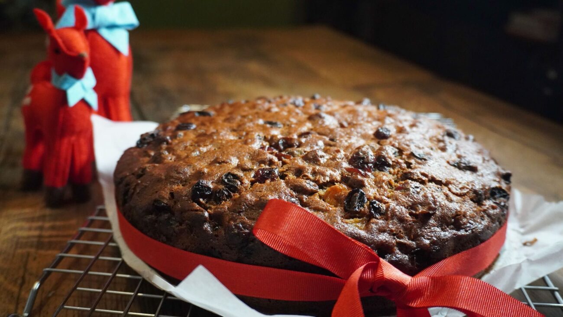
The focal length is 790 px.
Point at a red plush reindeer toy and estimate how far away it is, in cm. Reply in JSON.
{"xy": [61, 114], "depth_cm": 51.7}
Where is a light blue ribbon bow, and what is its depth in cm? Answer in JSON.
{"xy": [77, 87], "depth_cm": 51.3}
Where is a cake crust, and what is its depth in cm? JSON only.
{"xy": [317, 174], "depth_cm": 43.6}
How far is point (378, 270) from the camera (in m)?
0.389
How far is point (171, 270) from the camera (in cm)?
42.9
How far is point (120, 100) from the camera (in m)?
0.555
